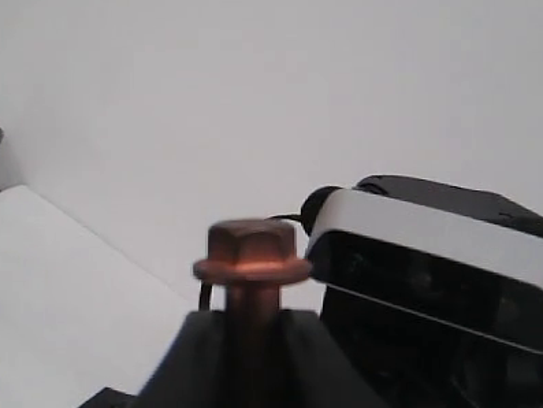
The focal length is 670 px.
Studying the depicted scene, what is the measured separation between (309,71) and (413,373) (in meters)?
0.564

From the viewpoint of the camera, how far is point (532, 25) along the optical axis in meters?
0.691

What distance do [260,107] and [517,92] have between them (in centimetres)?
26.9

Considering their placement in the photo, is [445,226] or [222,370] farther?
[445,226]

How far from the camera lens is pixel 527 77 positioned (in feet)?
2.286

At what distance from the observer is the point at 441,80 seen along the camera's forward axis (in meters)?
0.713

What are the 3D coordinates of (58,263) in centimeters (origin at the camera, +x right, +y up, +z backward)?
(-22.3, -6.2, -70.3)

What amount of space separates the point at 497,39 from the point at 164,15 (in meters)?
0.363

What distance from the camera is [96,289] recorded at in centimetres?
70.1

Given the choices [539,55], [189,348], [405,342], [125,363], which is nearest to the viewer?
[189,348]

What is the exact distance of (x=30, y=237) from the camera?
2.379ft

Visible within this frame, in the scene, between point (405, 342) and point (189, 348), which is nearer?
point (189, 348)

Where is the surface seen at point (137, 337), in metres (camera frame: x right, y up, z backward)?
(-0.130, -0.129, -0.655)

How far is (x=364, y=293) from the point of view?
0.190m

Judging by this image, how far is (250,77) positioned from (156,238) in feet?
0.729

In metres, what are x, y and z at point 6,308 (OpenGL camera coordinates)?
(-0.225, -0.089, -0.571)

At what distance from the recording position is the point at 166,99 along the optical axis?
0.778m

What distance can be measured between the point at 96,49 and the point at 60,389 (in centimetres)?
42.6

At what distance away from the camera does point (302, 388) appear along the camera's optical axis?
0.090 m

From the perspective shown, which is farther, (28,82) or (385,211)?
(28,82)

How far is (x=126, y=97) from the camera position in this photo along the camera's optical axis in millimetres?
789

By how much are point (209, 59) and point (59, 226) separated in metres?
0.265

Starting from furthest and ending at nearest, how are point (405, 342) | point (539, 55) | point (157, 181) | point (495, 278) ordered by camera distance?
point (157, 181) → point (539, 55) → point (405, 342) → point (495, 278)
